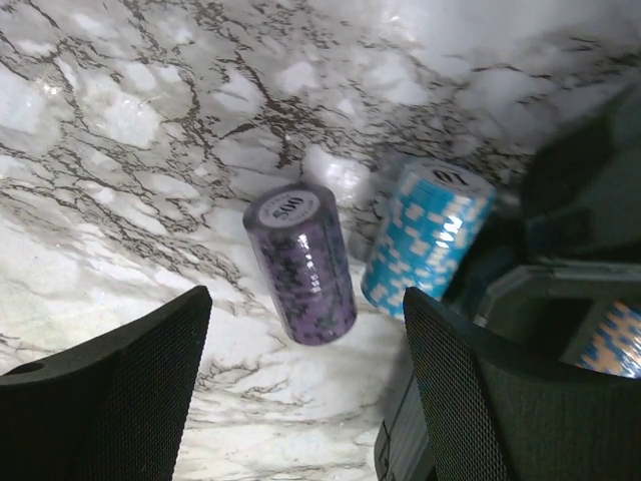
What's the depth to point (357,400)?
Close to 29.4 cm.
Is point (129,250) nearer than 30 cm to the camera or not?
yep
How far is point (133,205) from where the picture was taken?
Maybe 17.7 cm.
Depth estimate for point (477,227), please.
Estimated at 16.3 cm.
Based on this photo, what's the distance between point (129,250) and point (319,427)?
Looks like 20.8 cm.
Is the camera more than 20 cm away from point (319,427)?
yep
